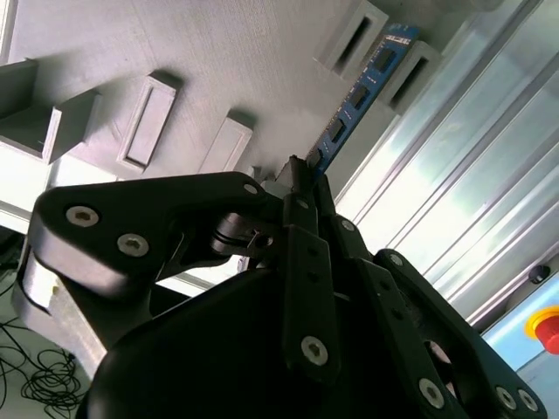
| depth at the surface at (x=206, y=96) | 19.8 centimeters |
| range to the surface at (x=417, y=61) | 17.2 centimeters |
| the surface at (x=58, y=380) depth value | 145.4 centimeters |
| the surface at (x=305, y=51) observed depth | 18.8 centimeters |
